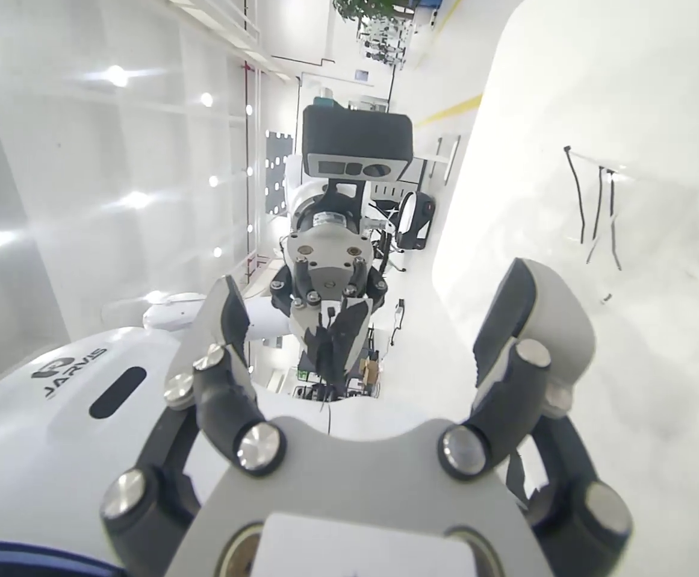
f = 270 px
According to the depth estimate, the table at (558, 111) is 0.304 m from the camera.
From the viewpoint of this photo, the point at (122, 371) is 0.375 m away.
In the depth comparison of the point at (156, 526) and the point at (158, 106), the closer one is the point at (156, 526).
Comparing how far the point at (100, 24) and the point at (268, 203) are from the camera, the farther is the point at (268, 203).
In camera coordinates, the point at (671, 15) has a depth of 0.181 m.
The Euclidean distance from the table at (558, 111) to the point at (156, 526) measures 0.478 m.
